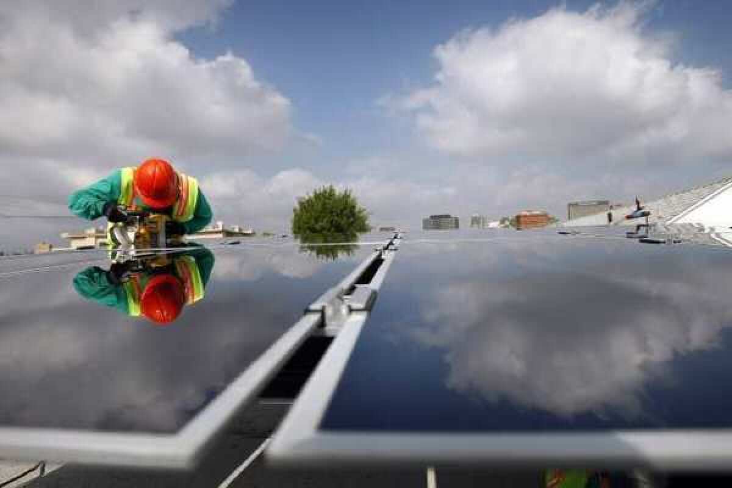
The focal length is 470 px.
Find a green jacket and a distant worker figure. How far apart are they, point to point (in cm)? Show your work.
Green jacket: at (111, 193), depth ≈ 249.3 cm
Distant worker figure: at (146, 197), depth ≈ 249.1 cm
Offset in the image plane ≈ 18.7 cm
Depth offset = 249.3 − 249.1 = 0.2 cm
Straight-line distance = √(offset in the image plane² + depth offset²) = √(18.7² + 0.2²) = 18.7 cm
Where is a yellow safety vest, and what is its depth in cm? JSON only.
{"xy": [178, 207], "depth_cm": 273.7}
